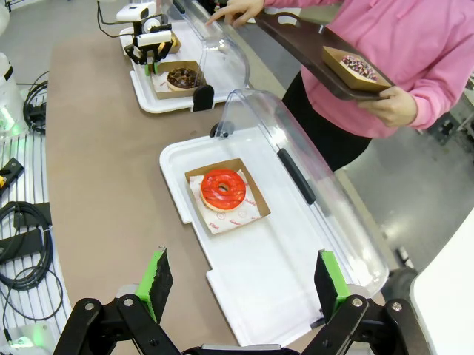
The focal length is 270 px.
[request] More than 4.5 inches wide: is that true of the red-glazed donut?
Options: Yes | No
[reply] No
[request] Estimate the camera's range to the shallow brown cardboard tray at pixel x=235, y=164.
Options: 23 inches | 48 inches
[reply] 23 inches
[request] Give me the range from the camera to the red-glazed donut.
Options: 21 inches | 33 inches
[reply] 21 inches
